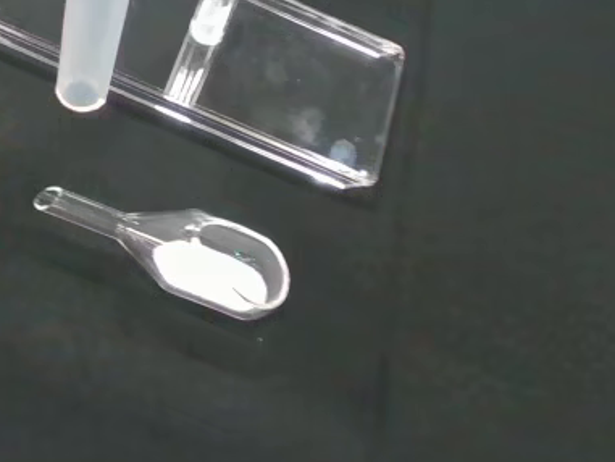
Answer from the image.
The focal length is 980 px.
Input: Measure how far pixel 451,310 and pixel 273,322 are from each other. I need it in mm. Tell me briefly.
Output: I get 86 mm.
Input: I'd like the distance from the camera to pixel 444,251. I need it in mm. Tell me briefly.
Output: 467 mm or so.
Input: From where the camera stands, is pixel 451,310 or pixel 29,302 closer? Tell me briefly.
Output: Pixel 29,302 sits closer.
